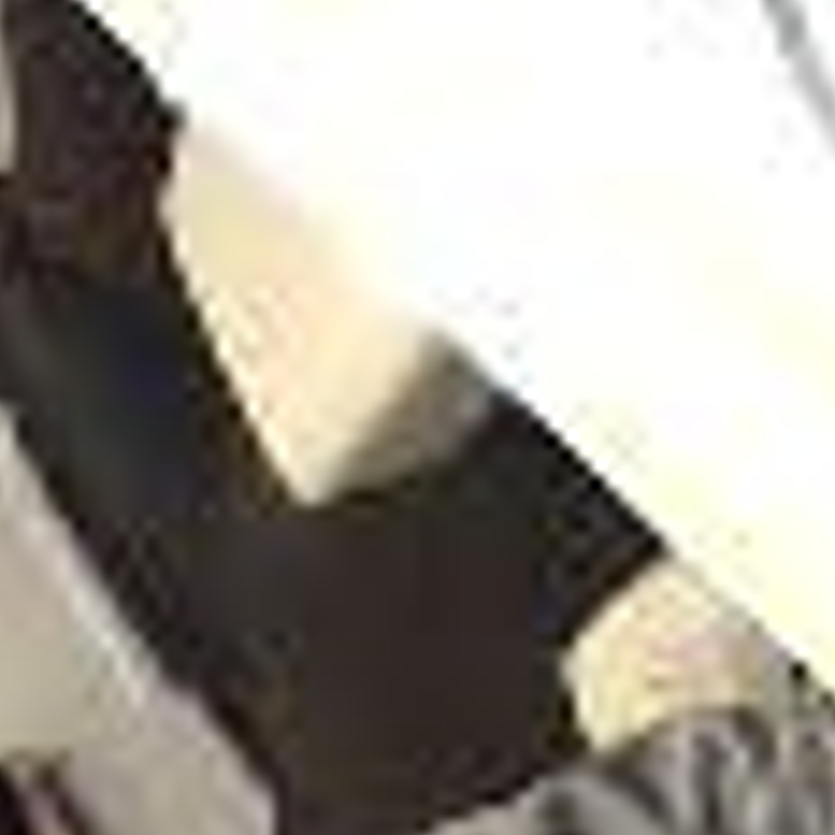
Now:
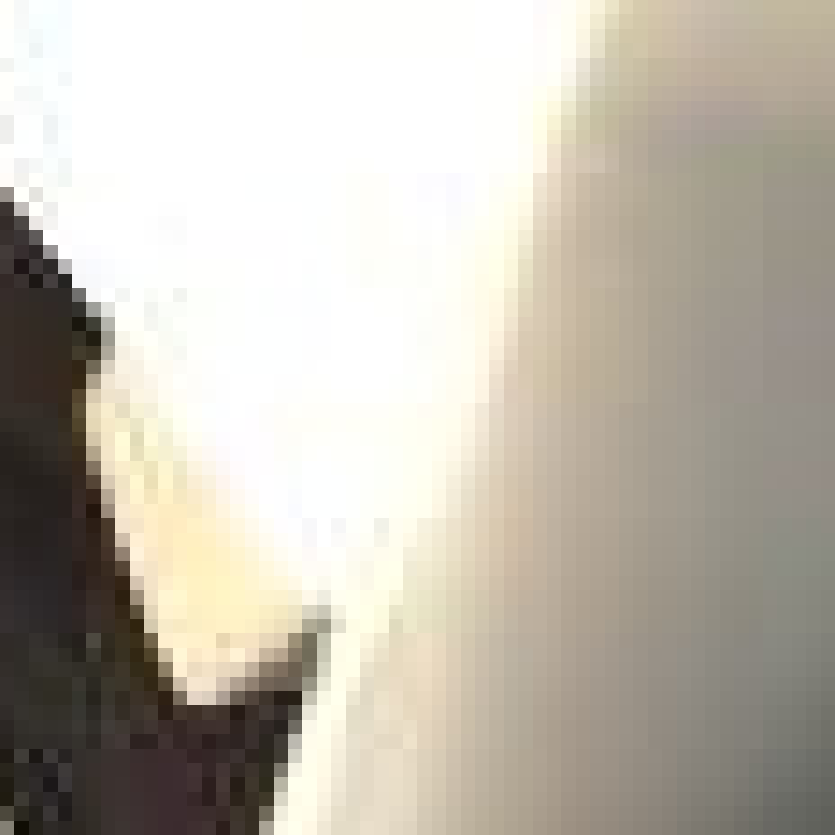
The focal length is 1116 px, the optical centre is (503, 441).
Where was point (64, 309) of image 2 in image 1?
[149, 112]
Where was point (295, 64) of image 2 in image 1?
out of view
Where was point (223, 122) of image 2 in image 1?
out of view
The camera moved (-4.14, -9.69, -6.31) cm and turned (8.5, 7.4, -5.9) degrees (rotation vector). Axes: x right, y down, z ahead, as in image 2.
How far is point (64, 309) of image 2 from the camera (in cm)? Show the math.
In image 1: (149, 112)
Lens distortion: too large to triangulate
Estimated depth ≈ 219.7 cm
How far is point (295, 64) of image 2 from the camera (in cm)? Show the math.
In image 1: out of view, so can't triangulate
Estimated depth ≈ 44.6 cm
